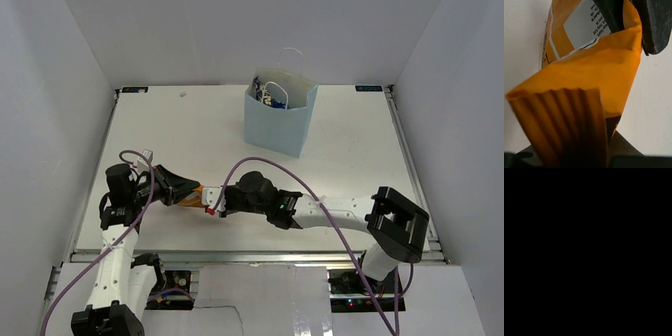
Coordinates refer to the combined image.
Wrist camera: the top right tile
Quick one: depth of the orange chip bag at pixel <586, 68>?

Roughly 0.073 meters.

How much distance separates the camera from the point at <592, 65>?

Roughly 0.075 meters.

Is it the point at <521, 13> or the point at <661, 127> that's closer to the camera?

The point at <521, 13>.

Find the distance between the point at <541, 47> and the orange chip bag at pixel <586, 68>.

Roughly 0.242 meters.

